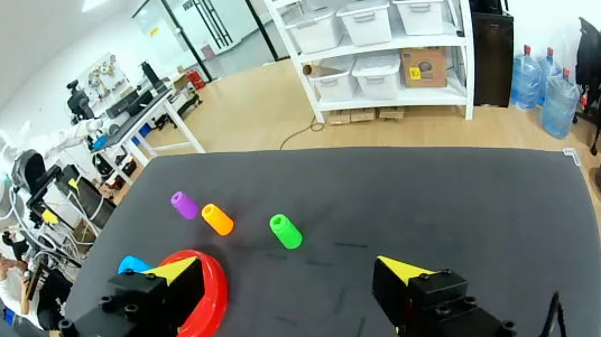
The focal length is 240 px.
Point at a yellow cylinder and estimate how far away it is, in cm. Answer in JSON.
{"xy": [218, 220], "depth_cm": 36.8}
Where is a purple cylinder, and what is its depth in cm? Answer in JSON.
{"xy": [181, 202], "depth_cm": 42.0}
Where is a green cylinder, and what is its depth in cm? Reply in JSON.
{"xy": [283, 227], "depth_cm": 29.3}
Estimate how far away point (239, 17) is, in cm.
286.9
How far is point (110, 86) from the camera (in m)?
3.071
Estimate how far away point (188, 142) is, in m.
2.374
